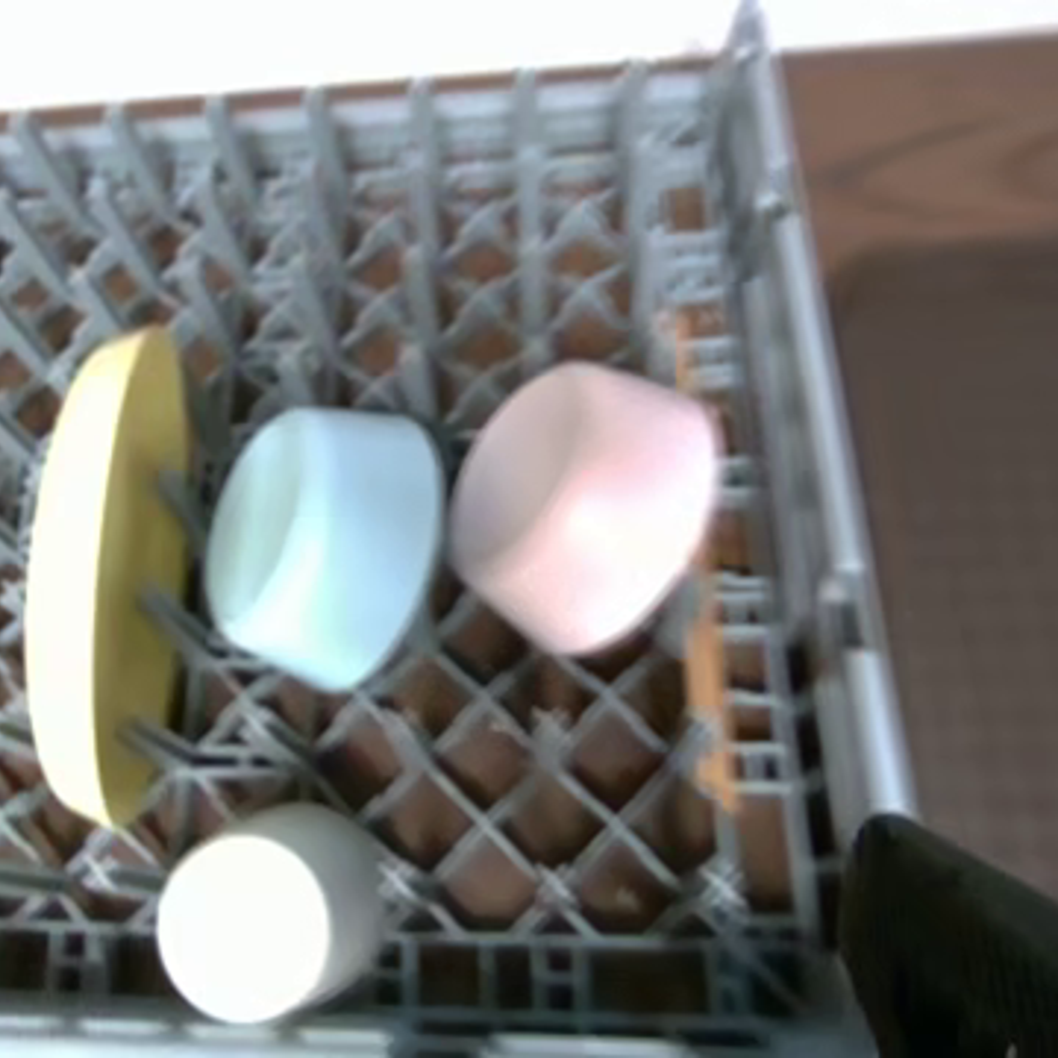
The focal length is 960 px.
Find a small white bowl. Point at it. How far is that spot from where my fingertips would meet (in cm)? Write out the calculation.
Where the fingertips would meet: at (391, 868), depth ≈ 9.5 cm
Small white bowl: at (330, 504), depth ≈ 34.5 cm
Ahead = object depth - fingertip depth = 34.5 - 9.5 = 25.0 cm
Right of the fingertips ≈ -2.4 cm
Down from the fingertips ≈ -4.3 cm
Straight-line distance = √(ahead² + right² + down²) = √(25.0² + (-2.4)² + (-4.3)²) = 25.5 cm
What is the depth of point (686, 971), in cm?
36.7
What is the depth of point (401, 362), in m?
0.491
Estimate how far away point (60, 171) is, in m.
0.551
